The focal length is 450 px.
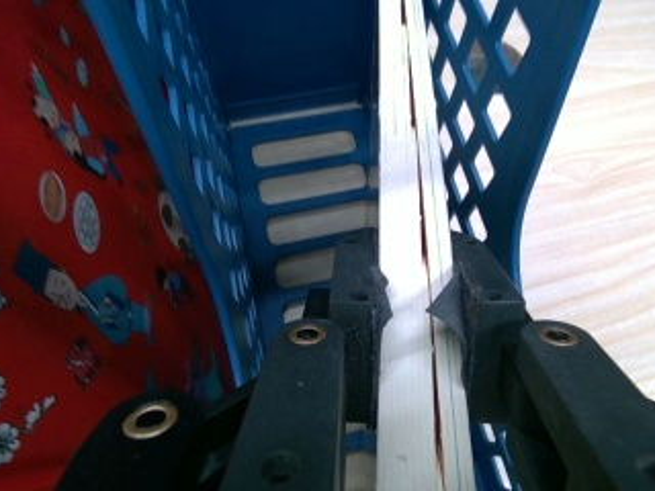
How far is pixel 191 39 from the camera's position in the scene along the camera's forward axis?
16.5 centimetres

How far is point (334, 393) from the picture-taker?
60 mm

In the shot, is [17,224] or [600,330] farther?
[600,330]

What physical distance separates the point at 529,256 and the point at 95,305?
202mm

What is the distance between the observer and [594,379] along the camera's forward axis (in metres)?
0.06

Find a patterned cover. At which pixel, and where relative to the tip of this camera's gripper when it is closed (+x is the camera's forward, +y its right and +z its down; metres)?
[5,236], offset (-0.017, -0.085, -0.009)

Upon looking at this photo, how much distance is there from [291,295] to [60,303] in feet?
0.40

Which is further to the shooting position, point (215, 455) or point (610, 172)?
point (610, 172)

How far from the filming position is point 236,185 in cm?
23.9

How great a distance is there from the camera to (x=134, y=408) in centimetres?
6.3

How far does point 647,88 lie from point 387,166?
27.3 centimetres

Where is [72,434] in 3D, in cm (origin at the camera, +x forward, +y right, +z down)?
(9.9, -5.4, 4.0)

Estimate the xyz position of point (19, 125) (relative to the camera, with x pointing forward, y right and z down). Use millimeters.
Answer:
(107, -70, -27)

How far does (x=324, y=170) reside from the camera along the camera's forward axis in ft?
0.82

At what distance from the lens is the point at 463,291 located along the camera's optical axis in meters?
0.09

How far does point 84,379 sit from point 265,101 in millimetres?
190

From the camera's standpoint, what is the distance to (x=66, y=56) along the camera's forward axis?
134mm

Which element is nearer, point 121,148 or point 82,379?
point 82,379
